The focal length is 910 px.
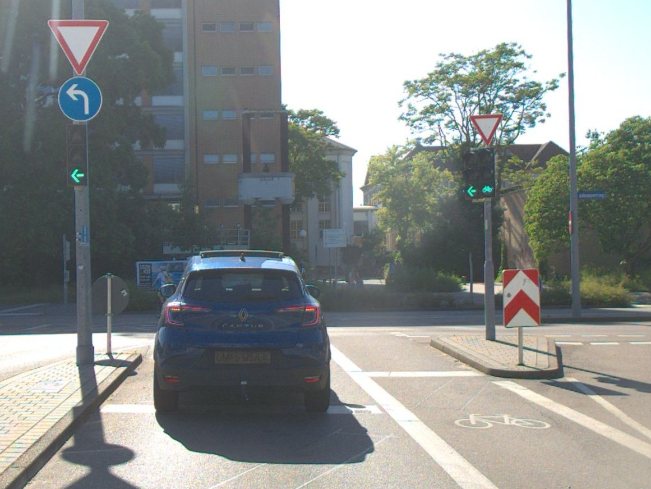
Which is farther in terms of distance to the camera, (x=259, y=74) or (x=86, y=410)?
(x=259, y=74)

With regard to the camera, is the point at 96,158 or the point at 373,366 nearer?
the point at 373,366

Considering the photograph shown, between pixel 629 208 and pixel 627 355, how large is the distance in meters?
29.6

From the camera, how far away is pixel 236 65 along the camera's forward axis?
7832cm

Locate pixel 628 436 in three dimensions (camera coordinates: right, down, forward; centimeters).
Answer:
(265, 160, 815)

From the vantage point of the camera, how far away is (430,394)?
10.5m

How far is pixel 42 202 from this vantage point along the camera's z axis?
5017cm

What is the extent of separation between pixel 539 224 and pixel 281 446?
131 feet

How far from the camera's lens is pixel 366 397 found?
33.7ft

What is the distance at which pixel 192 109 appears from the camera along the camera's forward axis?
3062 inches

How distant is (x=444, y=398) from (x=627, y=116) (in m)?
39.5

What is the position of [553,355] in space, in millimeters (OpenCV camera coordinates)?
(3345, 1553, 13623)

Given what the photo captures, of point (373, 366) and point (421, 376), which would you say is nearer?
point (421, 376)

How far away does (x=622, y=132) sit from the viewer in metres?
45.3

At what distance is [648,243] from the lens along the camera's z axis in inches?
1803

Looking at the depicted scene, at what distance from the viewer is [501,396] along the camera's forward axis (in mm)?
10350

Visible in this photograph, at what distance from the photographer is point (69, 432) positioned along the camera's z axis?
296 inches

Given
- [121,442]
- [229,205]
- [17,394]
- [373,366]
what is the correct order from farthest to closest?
[229,205] > [373,366] > [17,394] > [121,442]

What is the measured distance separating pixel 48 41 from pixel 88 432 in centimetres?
635

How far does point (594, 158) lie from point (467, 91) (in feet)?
78.9

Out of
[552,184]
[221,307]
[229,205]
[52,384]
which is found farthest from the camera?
[229,205]

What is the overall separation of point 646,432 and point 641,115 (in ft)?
135

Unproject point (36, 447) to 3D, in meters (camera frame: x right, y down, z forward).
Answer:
(-2.20, 1.47, 6.73)
